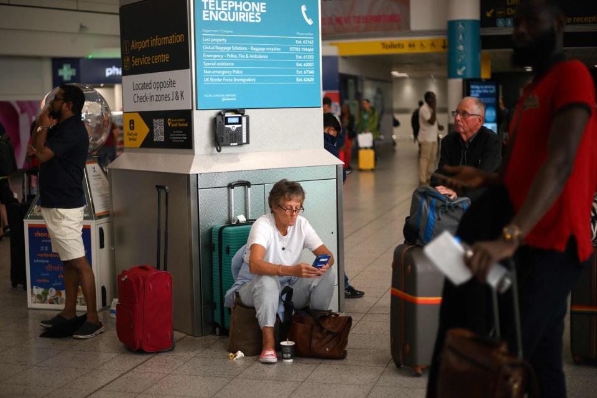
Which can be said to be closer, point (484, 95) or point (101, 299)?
point (101, 299)

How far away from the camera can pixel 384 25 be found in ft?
60.8

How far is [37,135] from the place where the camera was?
16.6ft

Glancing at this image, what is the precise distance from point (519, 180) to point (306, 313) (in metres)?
2.51

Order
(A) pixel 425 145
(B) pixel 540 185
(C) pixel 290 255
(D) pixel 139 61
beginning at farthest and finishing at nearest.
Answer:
(A) pixel 425 145
(D) pixel 139 61
(C) pixel 290 255
(B) pixel 540 185

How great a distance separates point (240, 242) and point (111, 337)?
107 cm

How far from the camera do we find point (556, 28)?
7.27 feet

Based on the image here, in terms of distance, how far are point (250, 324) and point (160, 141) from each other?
4.95 feet

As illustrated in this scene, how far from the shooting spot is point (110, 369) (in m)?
4.36

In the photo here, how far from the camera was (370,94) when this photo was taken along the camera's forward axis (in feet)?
90.3

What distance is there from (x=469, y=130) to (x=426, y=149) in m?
9.61

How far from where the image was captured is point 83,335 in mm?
4992

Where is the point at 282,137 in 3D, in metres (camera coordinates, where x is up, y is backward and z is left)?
(0.43, -5.32, 0.11)

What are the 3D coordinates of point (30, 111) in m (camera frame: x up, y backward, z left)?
(1.93, -16.86, 5.88)

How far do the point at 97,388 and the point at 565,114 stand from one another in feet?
9.54

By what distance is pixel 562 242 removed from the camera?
6.98 feet

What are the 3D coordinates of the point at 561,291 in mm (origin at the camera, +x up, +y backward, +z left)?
(-268, -2213, -758)

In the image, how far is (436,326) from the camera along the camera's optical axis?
399cm

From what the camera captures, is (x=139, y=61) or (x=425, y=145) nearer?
(x=139, y=61)

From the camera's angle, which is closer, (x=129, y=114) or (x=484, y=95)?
(x=129, y=114)

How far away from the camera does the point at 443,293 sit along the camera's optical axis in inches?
94.3

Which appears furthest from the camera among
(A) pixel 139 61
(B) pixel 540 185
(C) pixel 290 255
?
(A) pixel 139 61

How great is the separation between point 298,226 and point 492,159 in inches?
47.7
